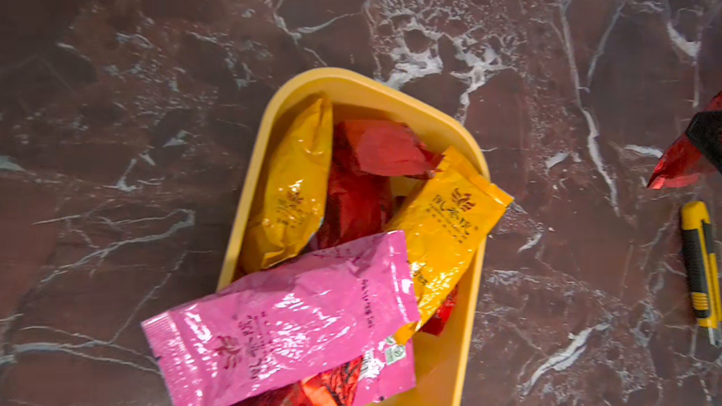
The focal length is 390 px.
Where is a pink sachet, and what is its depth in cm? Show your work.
Pixel: (297, 317)
Endpoints: (161, 370), (410, 276)
Apparent span = sqrt((410 - 161)^2 + (370 - 276)^2) = 266 px
True span ≈ 13.6 cm
Depth = focal length * true span / apparent span = 390 * 13.6 / 266 = 19.9 cm
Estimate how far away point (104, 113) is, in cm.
24.8
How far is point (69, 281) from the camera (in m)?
0.236
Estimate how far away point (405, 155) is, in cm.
22.8
